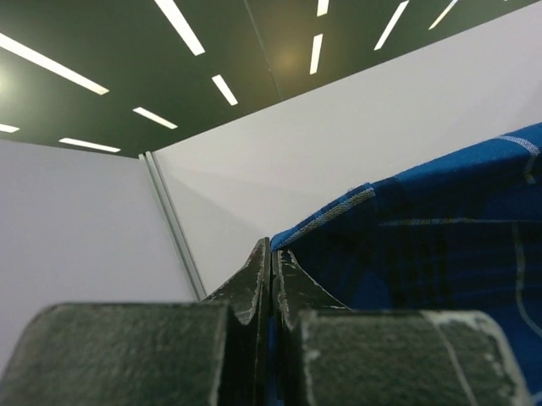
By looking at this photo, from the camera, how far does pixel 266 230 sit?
878 millimetres

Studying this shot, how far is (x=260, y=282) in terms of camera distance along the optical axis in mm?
95

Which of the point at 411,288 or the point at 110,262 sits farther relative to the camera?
the point at 110,262

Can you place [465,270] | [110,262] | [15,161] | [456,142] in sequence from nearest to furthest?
[465,270] < [15,161] < [110,262] < [456,142]

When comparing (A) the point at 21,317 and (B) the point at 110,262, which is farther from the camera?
(B) the point at 110,262

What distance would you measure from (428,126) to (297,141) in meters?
0.330

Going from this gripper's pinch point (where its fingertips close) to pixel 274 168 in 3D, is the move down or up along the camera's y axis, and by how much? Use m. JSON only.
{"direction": "up", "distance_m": 0.112}

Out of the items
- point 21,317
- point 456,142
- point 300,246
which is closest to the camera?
point 300,246

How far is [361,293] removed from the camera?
153mm

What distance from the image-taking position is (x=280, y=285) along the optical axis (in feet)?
0.304

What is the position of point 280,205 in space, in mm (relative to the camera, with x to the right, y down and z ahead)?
(13, 4, 871)

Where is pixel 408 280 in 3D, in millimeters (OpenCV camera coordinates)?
(65, 37, 161)

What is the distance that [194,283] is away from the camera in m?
0.890

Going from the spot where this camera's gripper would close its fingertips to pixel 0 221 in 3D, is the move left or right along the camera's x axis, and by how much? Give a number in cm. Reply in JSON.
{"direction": "left", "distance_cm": 37.5}

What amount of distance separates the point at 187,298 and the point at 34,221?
1.459 feet

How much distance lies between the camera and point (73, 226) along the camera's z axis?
572mm

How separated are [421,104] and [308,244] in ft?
2.678

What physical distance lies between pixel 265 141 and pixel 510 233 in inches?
29.35

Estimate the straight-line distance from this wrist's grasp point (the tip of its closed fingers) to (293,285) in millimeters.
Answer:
57

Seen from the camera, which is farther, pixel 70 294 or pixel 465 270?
pixel 70 294

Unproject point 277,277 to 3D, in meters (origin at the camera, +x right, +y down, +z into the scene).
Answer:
(0.000, 0.022, 0.100)

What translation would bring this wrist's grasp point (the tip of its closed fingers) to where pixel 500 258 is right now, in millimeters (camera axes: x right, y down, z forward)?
(112, 8, 11)

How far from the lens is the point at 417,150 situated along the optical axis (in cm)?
83.1

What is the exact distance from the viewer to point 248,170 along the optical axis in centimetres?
87.6

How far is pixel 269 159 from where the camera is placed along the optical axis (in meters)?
0.868

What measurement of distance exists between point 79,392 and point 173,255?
2.901ft

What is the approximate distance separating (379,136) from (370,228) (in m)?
0.752
